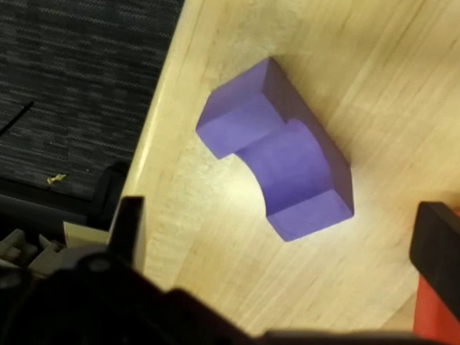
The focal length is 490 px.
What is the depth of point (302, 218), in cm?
23.1
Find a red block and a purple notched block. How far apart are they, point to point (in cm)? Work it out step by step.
Red block: at (438, 327), depth ≈ 21.5 cm
Purple notched block: at (260, 125), depth ≈ 20.9 cm
Gap in the image plane ≈ 11.9 cm
Depth gap = 21.5 - 20.9 = 0.6 cm
Distance = √(gap in the image plane² + depth gap²) = √(11.9² + 0.6²) = 11.9 cm
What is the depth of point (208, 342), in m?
0.083
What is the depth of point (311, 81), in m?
0.235
